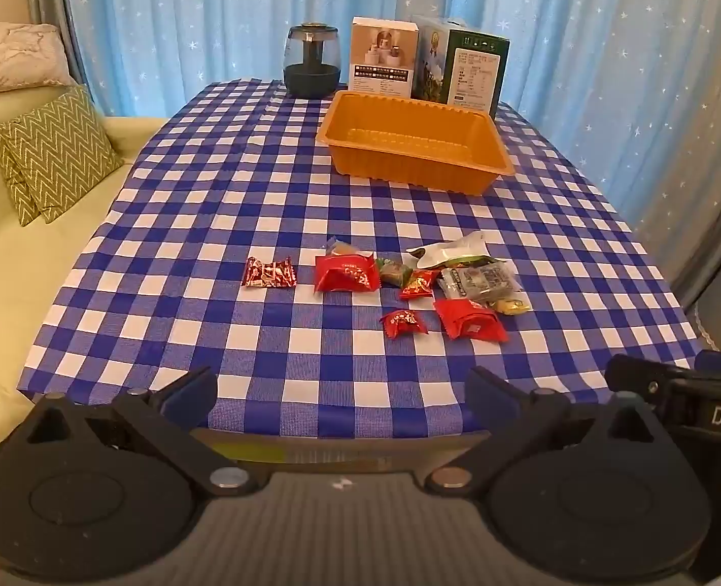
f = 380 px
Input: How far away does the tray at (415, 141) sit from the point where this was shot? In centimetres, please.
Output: 61.4 centimetres
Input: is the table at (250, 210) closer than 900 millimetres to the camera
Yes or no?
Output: yes
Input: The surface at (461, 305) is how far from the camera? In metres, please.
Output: 0.346 metres
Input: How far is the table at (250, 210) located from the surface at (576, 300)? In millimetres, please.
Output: 414 millimetres
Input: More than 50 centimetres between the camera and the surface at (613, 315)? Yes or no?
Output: no
